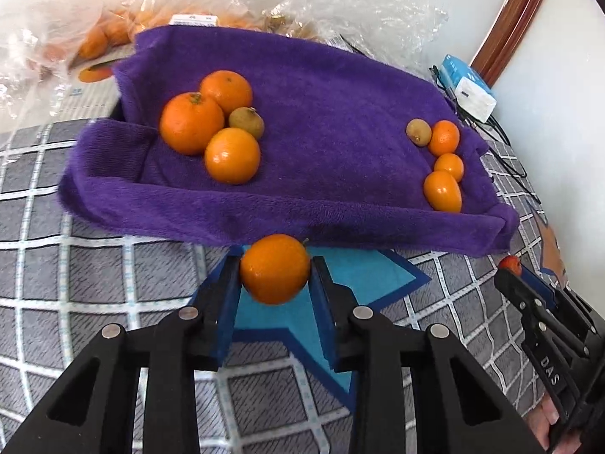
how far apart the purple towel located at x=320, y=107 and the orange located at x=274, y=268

17.3 centimetres

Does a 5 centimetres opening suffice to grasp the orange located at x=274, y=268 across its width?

yep

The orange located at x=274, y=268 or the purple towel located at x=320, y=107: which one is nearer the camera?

the orange

